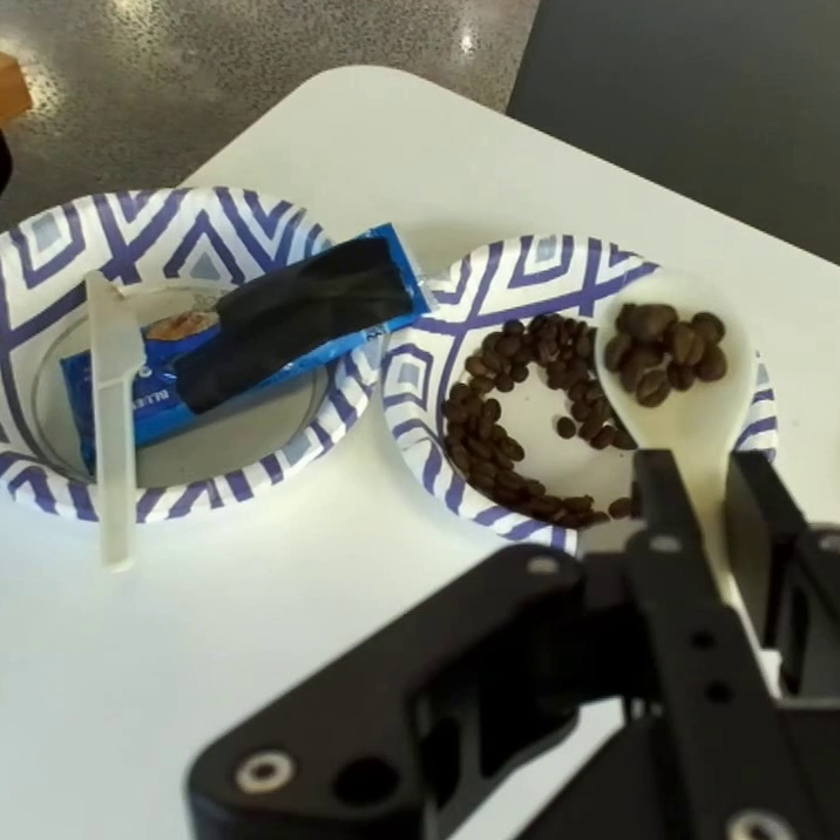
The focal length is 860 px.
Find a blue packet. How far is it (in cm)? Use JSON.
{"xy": [339, 298], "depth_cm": 30.5}
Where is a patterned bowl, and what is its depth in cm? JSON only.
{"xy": [521, 278], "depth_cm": 35.6}
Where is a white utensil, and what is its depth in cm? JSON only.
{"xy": [109, 316], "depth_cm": 31.7}
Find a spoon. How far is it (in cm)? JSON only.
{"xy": [693, 425], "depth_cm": 18.4}
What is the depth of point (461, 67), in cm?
168.0
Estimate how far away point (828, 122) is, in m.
0.610
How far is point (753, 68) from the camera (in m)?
0.610
